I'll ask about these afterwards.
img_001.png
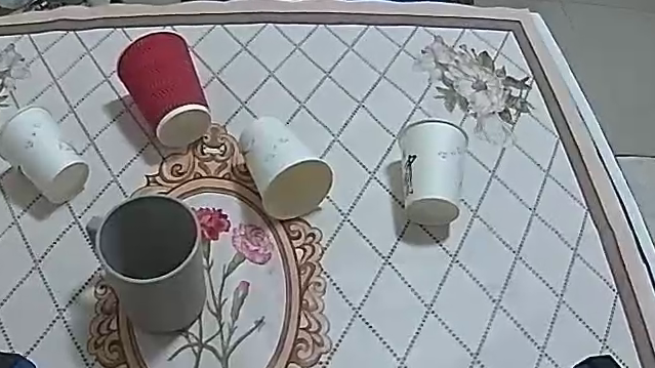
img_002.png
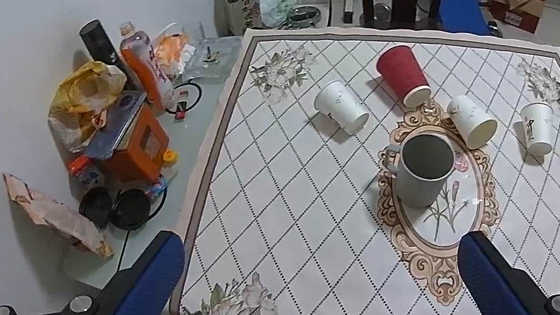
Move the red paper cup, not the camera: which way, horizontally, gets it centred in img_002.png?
left
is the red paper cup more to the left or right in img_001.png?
left
